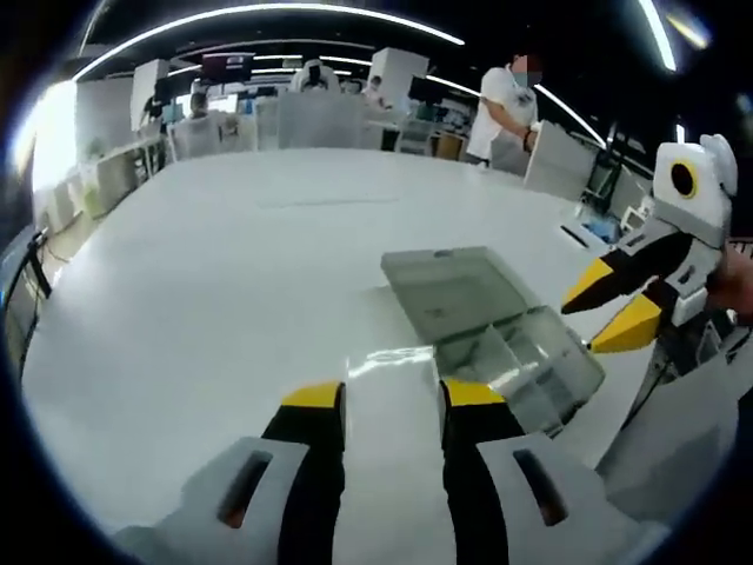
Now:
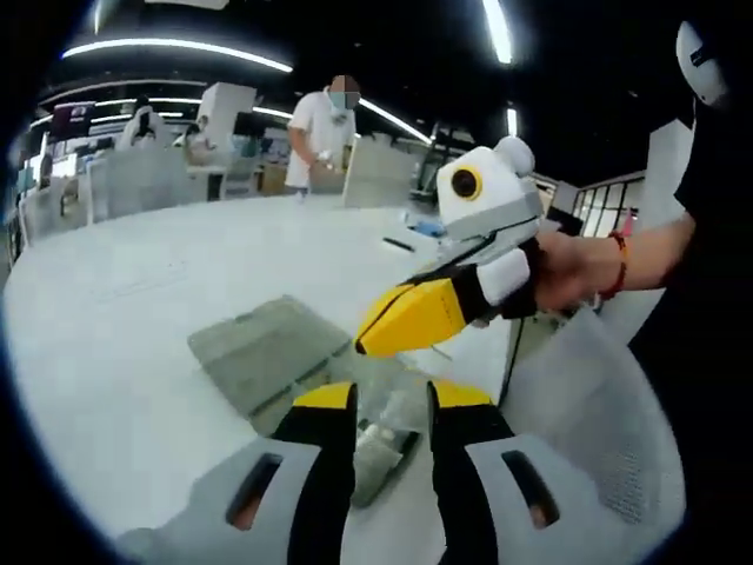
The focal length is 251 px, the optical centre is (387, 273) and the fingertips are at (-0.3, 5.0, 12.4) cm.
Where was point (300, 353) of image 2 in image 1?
[495, 301]
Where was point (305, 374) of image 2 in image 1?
[500, 321]
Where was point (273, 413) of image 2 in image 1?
[461, 346]
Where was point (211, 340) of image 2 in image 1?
[405, 264]
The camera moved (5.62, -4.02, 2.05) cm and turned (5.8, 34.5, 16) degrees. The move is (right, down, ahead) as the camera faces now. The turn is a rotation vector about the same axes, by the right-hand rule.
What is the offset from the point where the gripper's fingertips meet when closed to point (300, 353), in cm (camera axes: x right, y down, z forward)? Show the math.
Same point in image 1: (495, 301)
Lens distortion: too large to triangulate
Depth by eye ~ 25.7 cm
Right of the camera ~ -9.7 cm
Down from the camera ~ 8.9 cm
From the fingertips = (right, down, depth) - fingertips = (-9.7, 8.9, 25.7) - (-0.3, 5.0, 12.4) = (-9.4, 3.9, 13.3) cm
Is that point where the fingertips would close? no
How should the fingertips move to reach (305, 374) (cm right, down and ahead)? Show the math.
Same point in image 1: (500, 321)
Lens distortion: too large to triangulate
Depth by eye ~ 21.5 cm
Right of the camera ~ -7.8 cm
Down from the camera ~ 9.6 cm
From the fingertips = (right, down, depth) - fingertips = (-7.8, 9.6, 21.5) - (-0.3, 5.0, 12.4) = (-7.5, 4.6, 9.1) cm
Is that point where the fingertips would close? no
